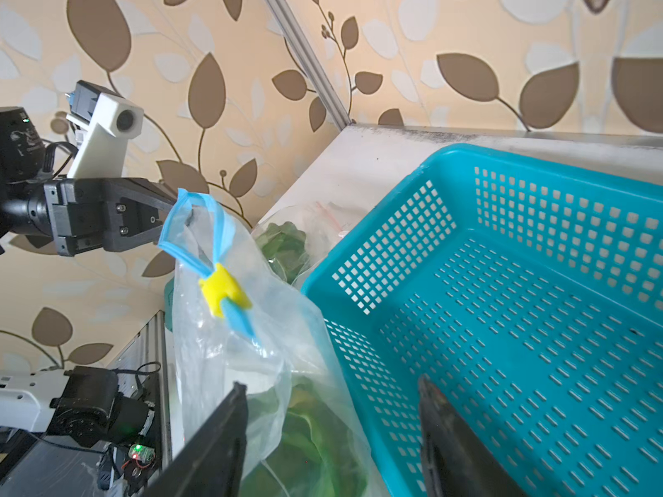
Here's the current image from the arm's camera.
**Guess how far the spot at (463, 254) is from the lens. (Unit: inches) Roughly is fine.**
14in.

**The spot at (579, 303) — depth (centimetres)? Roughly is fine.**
27cm.

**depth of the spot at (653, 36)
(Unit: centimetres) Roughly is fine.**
28cm.

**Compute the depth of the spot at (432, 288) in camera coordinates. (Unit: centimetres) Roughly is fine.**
36cm.

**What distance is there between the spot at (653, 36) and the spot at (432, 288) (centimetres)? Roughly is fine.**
32cm.

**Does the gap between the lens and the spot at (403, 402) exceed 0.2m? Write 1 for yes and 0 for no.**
1

